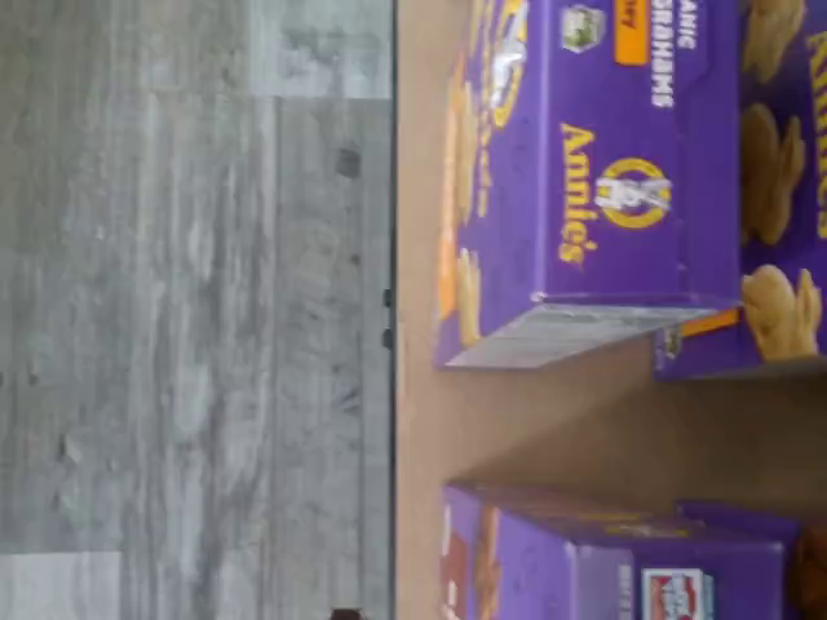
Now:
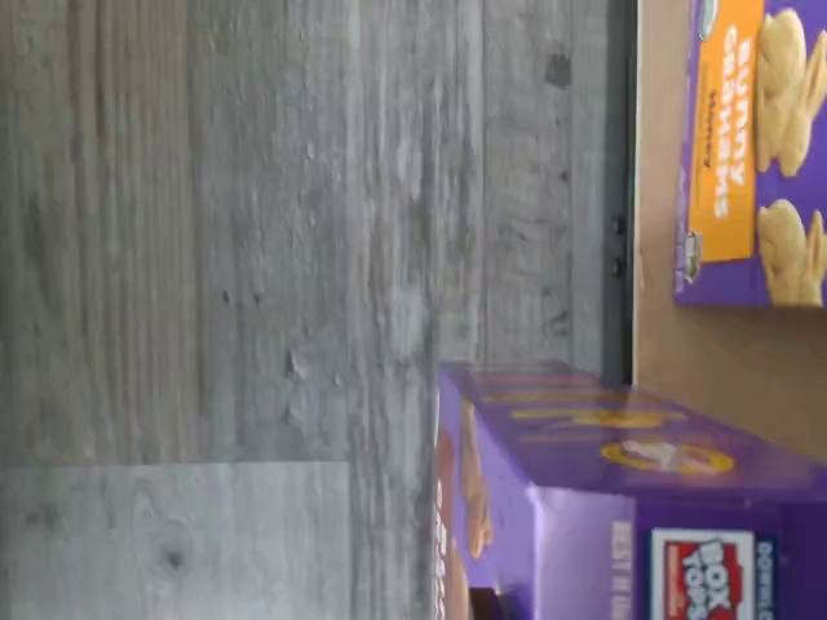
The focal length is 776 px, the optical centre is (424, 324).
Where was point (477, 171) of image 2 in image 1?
[269, 254]
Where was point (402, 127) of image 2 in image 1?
[194, 211]
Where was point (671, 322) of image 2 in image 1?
[432, 388]
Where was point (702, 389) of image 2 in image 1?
[464, 455]
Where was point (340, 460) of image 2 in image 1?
[111, 550]
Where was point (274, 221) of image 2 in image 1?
[58, 300]
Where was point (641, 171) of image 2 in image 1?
[400, 244]
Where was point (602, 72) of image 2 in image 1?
[390, 167]
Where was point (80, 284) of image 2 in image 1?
out of view
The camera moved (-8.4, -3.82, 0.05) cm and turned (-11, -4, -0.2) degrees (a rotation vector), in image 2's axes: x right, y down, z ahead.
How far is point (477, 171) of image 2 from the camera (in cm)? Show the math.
Same point in image 1: (269, 254)
Lens distortion: small
Without the rotation = (269, 254) rotated by (11, 4, 0.2) degrees = (321, 100)
Disparity in x = 321 - 477 = -156 px
Pixels from centre = 321 - 424 = -103 px
Depth = (focal length × move right - pixels from centre × move ahead) / disparity = (776 × (-8.4) - (-103) × 0.05) / (-156) = (-6518.4 - (-5.15)) / (-156) = -6513.25 / (-156) = 41.8 cm
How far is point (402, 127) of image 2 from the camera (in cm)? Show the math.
Same point in image 1: (194, 211)
Lens distortion: small
Without the rotation = (194, 211) rotated by (11, 4, 0.2) degrees = (243, 55)
Disparity in x = 243 - 402 = -159 px
Pixels from centre = 243 - 424 = -181 px
Depth = (focal length × move right - pixels from centre × move ahead) / disparity = (776 × (-8.4) - (-181) × 0.05) / (-159) = (-6518.4 - (-9.05)) / (-159) = -6509.35 / (-159) = 40.9 cm
